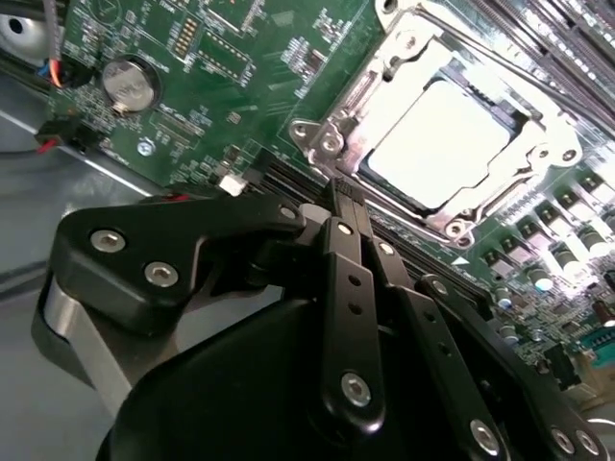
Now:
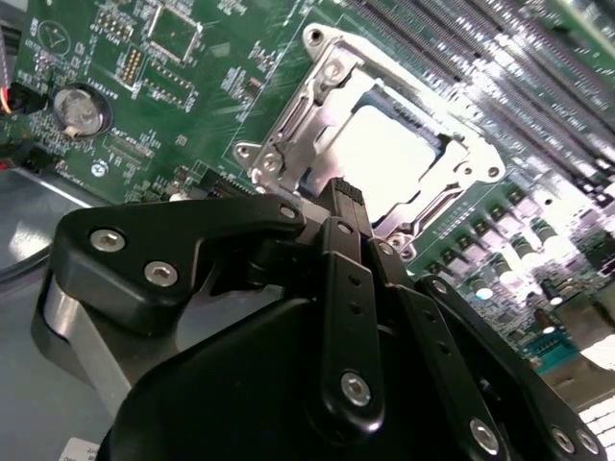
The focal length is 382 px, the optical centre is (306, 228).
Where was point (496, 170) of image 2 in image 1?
[572, 153]
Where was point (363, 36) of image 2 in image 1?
[442, 3]
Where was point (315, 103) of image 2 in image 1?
[384, 78]
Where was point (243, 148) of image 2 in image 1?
[300, 126]
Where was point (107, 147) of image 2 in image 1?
[154, 124]
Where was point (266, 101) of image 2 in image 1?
[329, 75]
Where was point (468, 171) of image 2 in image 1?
[543, 154]
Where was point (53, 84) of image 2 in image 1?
[101, 56]
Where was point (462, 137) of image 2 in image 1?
[540, 116]
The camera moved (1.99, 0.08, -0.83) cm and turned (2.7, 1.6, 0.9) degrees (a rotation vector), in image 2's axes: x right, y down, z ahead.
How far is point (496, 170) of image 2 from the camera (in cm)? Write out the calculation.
Same point in image 1: (572, 153)
Lens distortion: small
Corrected for the turn = (572, 153) rotated by (-2.7, -1.6, -0.9) degrees = (553, 169)
Shift in x = 553 - 496 = 57 px
Pixels from centre = 553 - 306 = 247 px
Depth = (focal length * move right - pixels from centre * move ahead) / shift = (382 * 1.99 - 247 * (-0.83)) / 57 = (760.18 - (-205.01)) / 57 = 965.19 / 57 = 16.9 cm
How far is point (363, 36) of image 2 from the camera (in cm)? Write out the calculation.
Same point in image 1: (442, 3)
Lens distortion: small
Corrected for the turn = (442, 3) rotated by (-2.7, -1.6, -0.9) degrees = (423, 27)
Shift in x = 423 - 363 = 60 px
Pixels from centre = 423 - 306 = 117 px
Depth = (focal length * move right - pixels from centre * move ahead) / shift = (382 * 1.99 - 117 * (-0.83)) / 60 = (760.18 - (-97.11)) / 60 = 857.29 / 60 = 14.3 cm
